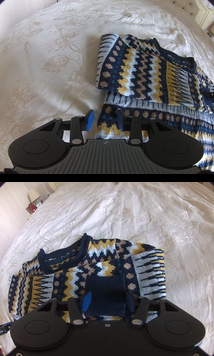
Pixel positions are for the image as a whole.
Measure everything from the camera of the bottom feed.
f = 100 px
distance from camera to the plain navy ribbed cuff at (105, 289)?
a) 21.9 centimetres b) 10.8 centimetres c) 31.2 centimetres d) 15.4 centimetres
d
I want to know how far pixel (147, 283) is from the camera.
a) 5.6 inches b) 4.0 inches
a
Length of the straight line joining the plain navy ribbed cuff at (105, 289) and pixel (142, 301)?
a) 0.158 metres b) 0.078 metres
b
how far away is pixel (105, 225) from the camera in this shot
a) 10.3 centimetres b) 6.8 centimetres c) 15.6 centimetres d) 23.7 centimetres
d
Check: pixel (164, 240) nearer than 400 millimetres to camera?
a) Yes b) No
a
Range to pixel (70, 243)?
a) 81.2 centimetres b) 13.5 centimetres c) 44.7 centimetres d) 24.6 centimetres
d
